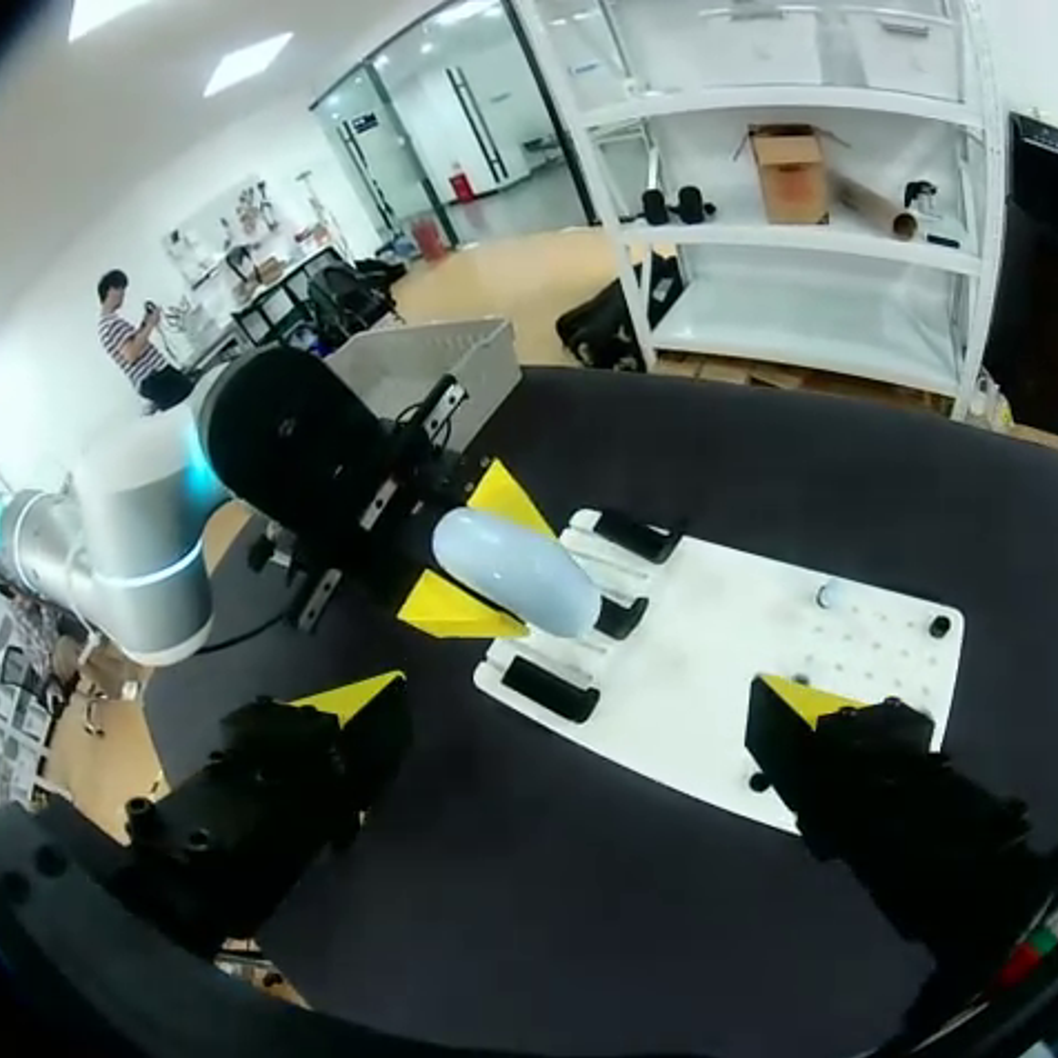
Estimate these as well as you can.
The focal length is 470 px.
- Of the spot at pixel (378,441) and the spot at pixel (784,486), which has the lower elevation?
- the spot at pixel (784,486)
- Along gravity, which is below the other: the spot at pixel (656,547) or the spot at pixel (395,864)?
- the spot at pixel (395,864)
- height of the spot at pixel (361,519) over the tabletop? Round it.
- 6 in
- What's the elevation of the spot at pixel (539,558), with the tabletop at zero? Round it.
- 7 in
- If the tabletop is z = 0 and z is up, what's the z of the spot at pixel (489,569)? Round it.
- 7 in
